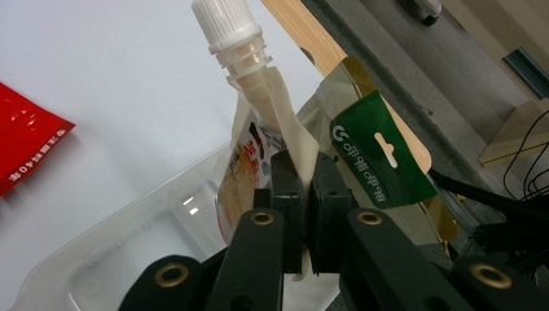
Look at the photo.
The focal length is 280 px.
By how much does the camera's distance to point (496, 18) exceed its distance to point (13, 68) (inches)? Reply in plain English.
Approximately 29.8 in.

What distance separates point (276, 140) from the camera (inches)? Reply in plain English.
Around 4.1 in.

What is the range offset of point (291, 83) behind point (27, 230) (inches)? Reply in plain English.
About 5.5 in further away.

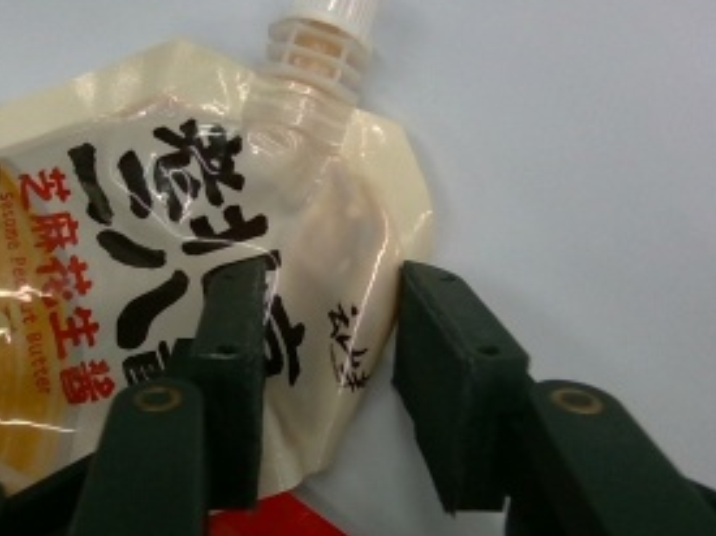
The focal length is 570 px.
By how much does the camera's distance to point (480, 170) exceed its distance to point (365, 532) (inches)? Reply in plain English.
Approximately 0.9 in.

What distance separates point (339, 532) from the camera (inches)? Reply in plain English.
Around 3.9 in.

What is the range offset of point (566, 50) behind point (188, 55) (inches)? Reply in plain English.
About 1.4 in further away.

